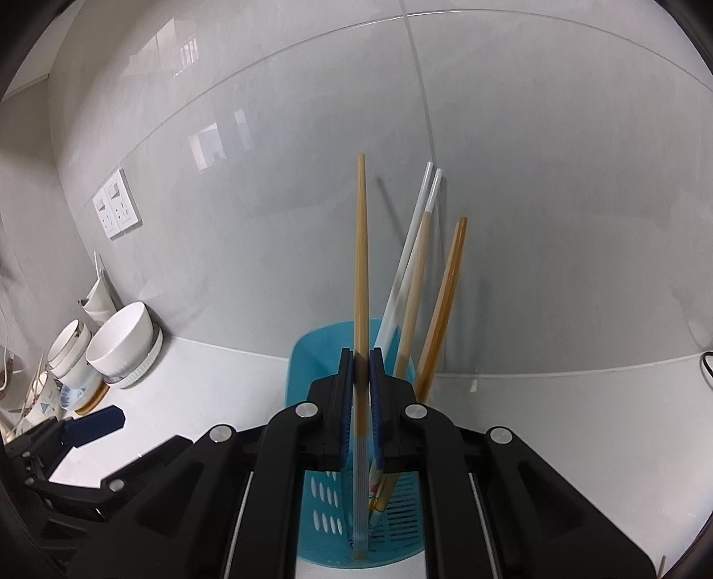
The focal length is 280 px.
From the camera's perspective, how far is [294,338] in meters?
0.317

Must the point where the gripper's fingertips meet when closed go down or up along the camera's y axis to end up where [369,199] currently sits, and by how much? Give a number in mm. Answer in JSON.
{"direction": "up", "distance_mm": 103}

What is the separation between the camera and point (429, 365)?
0.126 metres

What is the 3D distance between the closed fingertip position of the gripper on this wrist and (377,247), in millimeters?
110

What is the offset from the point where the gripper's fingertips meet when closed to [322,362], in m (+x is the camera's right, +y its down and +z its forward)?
(-0.032, 0.018, 0.075)

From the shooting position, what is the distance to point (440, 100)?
136 mm

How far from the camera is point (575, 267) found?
6.66 inches

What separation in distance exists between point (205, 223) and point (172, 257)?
4.11 inches

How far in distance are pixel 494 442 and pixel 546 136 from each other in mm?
174

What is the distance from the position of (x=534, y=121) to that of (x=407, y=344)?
0.159 meters

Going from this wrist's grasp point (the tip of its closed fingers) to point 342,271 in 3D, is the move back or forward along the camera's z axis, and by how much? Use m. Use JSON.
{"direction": "forward", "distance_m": 0.108}

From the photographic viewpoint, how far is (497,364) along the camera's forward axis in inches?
9.94

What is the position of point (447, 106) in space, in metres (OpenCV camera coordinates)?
(0.052, -0.115, 0.136)

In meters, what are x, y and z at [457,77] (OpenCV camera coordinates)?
(0.058, -0.131, 0.122)

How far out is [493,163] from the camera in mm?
150

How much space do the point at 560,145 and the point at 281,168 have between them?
8.00 inches

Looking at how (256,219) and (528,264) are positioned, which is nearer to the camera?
(528,264)

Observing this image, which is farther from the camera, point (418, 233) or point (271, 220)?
point (271, 220)

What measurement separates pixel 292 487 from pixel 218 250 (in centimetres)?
27.4

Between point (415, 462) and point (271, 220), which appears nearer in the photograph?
point (415, 462)

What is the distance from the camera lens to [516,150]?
0.456 ft

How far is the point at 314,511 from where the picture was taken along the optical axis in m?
0.126

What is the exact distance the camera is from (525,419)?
8.45 inches

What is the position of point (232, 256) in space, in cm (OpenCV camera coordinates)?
(-13.7, -3.7, 26.4)

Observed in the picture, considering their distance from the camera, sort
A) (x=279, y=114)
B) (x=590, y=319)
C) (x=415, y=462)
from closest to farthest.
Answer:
1. (x=415, y=462)
2. (x=279, y=114)
3. (x=590, y=319)

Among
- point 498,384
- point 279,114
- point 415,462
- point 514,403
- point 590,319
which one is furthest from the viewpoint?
point 498,384

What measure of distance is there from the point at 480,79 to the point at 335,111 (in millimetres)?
98
